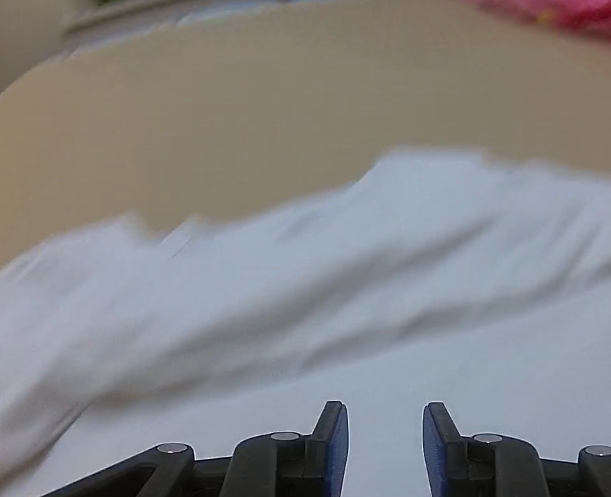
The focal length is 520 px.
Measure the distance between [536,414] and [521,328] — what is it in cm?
6.6

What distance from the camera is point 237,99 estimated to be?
28.90 inches

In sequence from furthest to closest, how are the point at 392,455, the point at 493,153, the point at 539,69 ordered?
1. the point at 539,69
2. the point at 493,153
3. the point at 392,455

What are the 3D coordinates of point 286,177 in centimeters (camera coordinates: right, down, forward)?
(-2.1, -7.2, 52.6)

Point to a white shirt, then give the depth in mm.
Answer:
(376,312), 332 mm

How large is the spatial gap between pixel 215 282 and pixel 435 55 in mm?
622

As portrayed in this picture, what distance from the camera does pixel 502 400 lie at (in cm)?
26.3

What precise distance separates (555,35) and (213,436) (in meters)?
1.01

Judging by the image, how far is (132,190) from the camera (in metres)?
0.56

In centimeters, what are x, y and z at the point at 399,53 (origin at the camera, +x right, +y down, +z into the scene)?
(15.3, -34.0, 84.7)

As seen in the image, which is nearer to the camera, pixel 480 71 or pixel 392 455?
pixel 392 455

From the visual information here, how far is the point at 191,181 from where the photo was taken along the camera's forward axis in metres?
0.55

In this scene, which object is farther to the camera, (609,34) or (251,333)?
(609,34)

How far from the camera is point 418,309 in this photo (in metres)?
0.33

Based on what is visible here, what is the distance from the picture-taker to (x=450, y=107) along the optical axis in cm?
62.4

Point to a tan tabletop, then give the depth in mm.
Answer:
[265,104], 705 mm

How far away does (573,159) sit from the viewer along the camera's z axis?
49.3cm

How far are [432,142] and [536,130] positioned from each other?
0.13 metres

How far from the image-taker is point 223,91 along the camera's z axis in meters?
0.78
